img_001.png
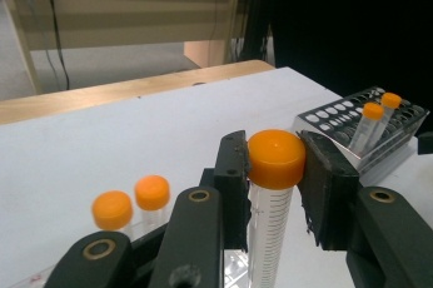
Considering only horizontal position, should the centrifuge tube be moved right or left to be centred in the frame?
right

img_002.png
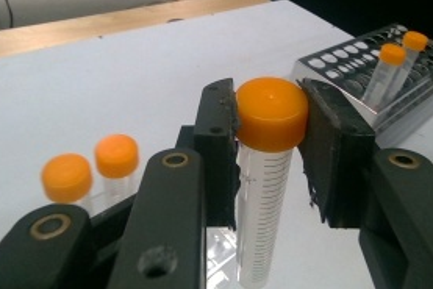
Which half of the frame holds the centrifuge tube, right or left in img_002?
left

